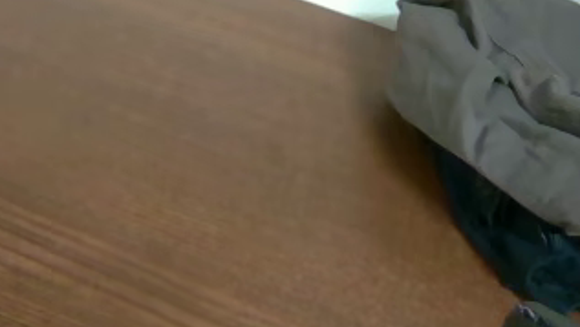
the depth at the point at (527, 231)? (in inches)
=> It's about 15.0 in away.
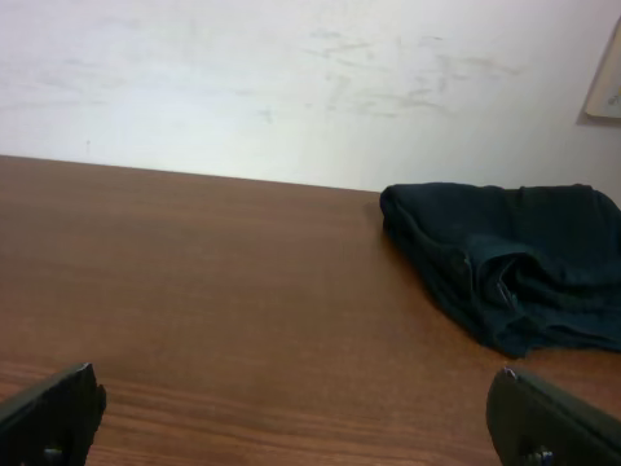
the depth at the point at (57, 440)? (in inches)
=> It's about 3.1 in away.
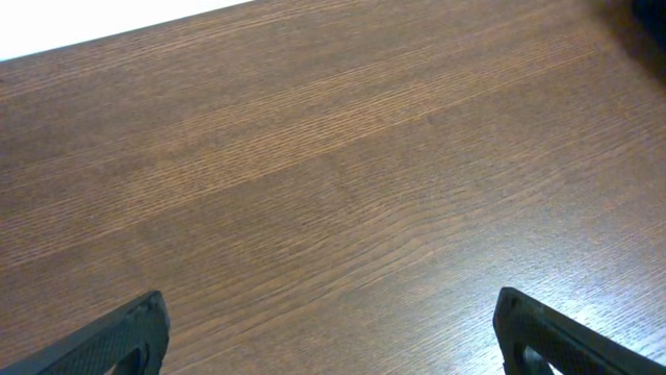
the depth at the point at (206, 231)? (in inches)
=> It's about 9.6 in away.
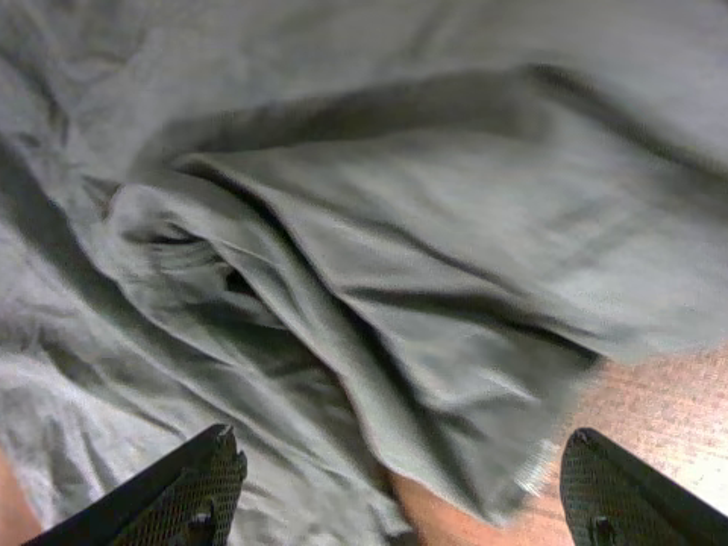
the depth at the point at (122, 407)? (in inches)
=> It's about 12.1 in away.
